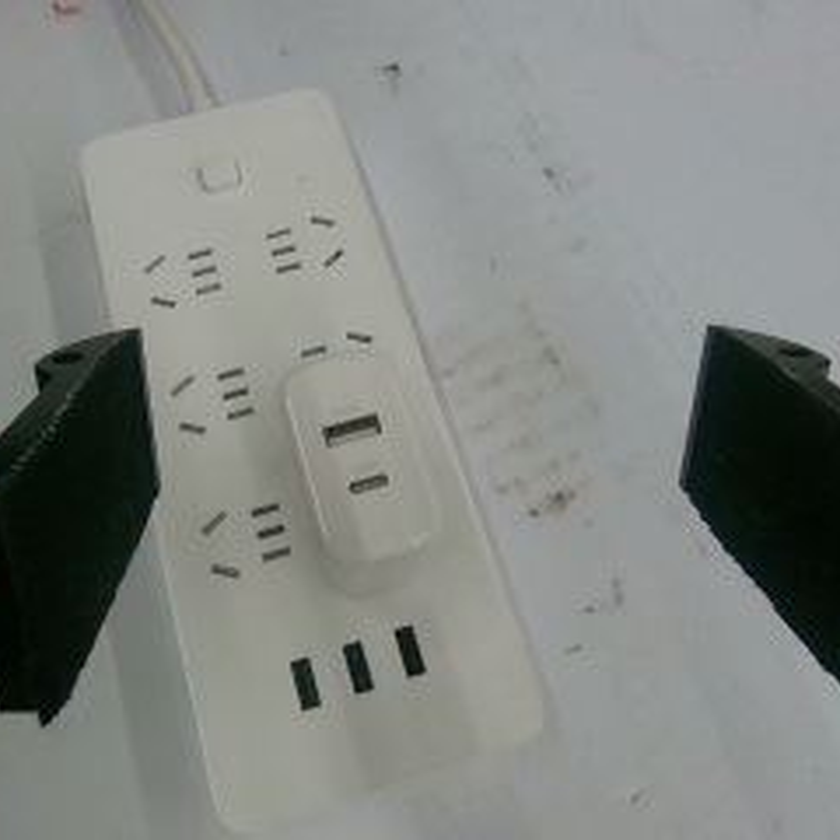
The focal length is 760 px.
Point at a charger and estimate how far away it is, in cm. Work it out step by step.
Location: (362, 463)
Opposite edges: (329, 358), (391, 559)
Apparent size = sqrt((391 - 329)^2 + (559 - 358)^2) = 210 px
Physical size: about 5.9 cm
Distance from the camera = focal length * physical size / apparent size = 760 * 5.9 / 210 = 21.4 cm
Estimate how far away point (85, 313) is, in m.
0.26
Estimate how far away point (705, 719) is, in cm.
21.6
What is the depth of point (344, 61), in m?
0.30
